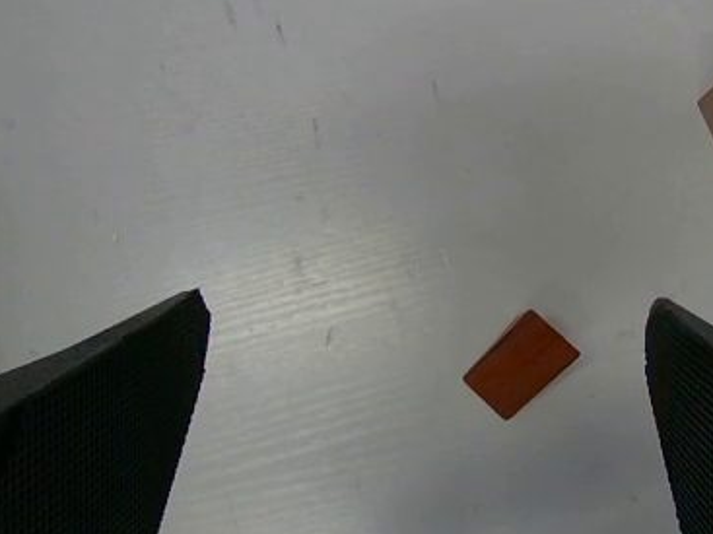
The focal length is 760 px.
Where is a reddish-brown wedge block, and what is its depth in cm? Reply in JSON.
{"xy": [525, 362], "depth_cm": 34.4}
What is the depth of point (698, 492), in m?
0.114
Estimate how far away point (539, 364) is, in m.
0.341
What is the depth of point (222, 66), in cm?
38.9
